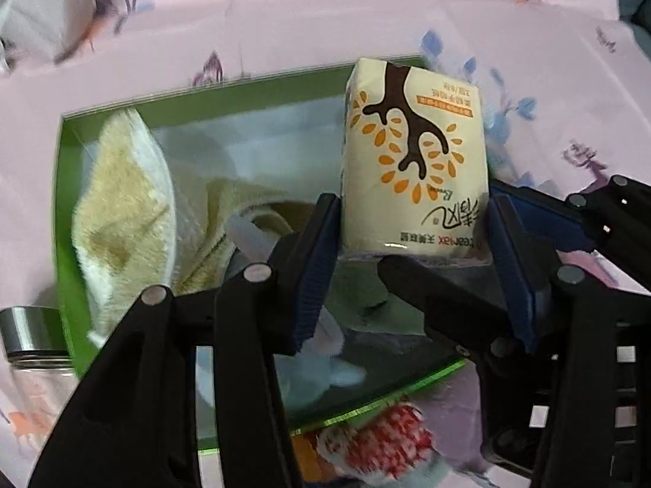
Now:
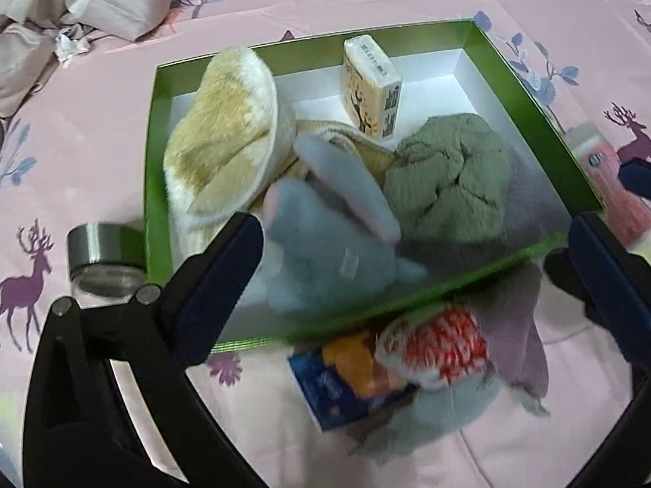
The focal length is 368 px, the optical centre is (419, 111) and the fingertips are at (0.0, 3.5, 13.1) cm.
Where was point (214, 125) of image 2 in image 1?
[117, 204]
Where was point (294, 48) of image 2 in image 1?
[210, 96]
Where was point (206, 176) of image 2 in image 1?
[122, 251]
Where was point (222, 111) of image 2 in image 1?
[123, 189]
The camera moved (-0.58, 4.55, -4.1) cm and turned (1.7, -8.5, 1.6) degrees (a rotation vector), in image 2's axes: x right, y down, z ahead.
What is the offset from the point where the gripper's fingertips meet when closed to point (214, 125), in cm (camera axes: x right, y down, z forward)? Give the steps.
Same point in image 1: (117, 204)
Lens distortion: too large to triangulate
Depth by eye ≈ 18.9 cm
Right of the camera ≈ -11.9 cm
Down from the camera ≈ 0.8 cm
From the fingertips = (right, down, depth) - fingertips = (-11.9, 0.8, 18.9) - (0.0, 3.5, 13.1) = (-11.9, -2.7, 5.8) cm
Between the fingers? no
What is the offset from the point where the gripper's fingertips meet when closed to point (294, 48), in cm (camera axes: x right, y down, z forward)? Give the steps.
Same point in image 1: (210, 96)
Lens distortion: noticeable, but triangulation still works here
Corrected for the turn = (210, 96) rotated by (-1.7, 8.5, -1.6) degrees = (277, 112)
Disparity in y = 112 - 48 = 64 px
Pixels from centre = 112 - 111 = 1 px
Depth = (focal length · move down - pixels from centre · move ahead) / disparity = (368 · 4.55 - 1 · (-4.1)) / 64 = (1674.4 - (-4.1)) / 64 = 1678.5 / 64 = 26.2 cm
Right of the camera ≈ -9.4 cm
Down from the camera ≈ -4.8 cm
From the fingertips = (right, down, depth) - fingertips = (-9.4, -4.8, 26.2) - (0.0, 3.5, 13.1) = (-9.4, -8.3, 13.1) cm
Between the fingers? no
